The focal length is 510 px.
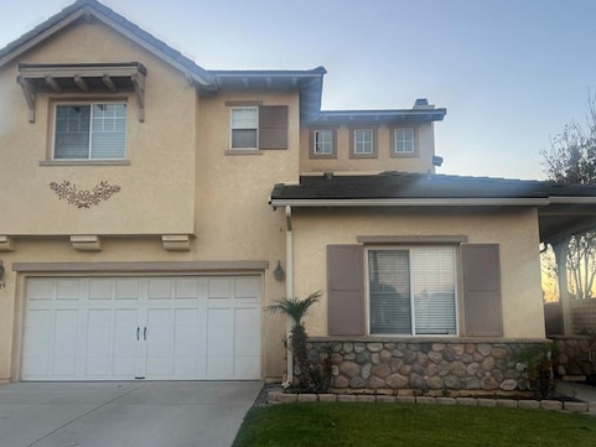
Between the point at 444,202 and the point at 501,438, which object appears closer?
the point at 501,438

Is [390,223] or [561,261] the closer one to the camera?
[390,223]

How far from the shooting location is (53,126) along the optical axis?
11.3 meters

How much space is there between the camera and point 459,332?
9.16 metres

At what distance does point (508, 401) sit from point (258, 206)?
6.18m

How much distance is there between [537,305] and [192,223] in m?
6.84

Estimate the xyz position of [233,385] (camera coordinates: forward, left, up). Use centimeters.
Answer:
(1027, 132, -331)

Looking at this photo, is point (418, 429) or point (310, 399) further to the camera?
point (310, 399)

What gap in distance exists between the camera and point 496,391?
884cm

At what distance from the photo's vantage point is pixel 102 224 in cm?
1075

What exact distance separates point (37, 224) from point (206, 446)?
693 centimetres

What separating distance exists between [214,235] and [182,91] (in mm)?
3235

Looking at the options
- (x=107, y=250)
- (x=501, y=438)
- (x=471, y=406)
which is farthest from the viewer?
(x=107, y=250)

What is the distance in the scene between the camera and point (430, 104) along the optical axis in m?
18.3

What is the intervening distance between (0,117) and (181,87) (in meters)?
4.08

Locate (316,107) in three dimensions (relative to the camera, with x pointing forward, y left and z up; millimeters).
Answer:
(13251, -470, 2988)

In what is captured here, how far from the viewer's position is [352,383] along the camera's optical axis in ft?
29.1

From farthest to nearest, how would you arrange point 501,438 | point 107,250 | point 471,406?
1. point 107,250
2. point 471,406
3. point 501,438

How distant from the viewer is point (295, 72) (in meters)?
11.4

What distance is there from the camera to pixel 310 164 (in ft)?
56.1

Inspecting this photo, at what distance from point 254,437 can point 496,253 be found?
5612mm

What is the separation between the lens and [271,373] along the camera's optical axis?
10.8m

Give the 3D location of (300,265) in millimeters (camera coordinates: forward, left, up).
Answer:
(9508, -42, -787)
